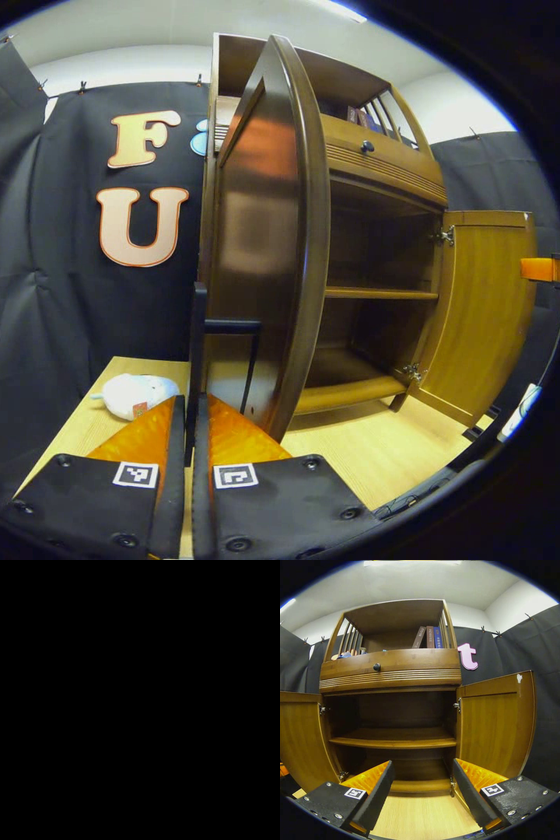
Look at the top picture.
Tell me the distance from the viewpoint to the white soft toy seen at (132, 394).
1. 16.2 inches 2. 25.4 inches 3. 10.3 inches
1. 16.2 inches
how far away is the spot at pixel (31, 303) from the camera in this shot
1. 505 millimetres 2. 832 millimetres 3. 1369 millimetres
1. 505 millimetres
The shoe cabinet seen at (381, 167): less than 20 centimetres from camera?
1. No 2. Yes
1. No
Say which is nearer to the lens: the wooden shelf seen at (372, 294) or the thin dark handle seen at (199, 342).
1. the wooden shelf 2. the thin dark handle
2. the thin dark handle
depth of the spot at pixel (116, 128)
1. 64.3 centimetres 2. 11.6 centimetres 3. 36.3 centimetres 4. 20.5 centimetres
1. 64.3 centimetres
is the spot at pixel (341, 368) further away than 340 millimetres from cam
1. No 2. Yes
2. Yes
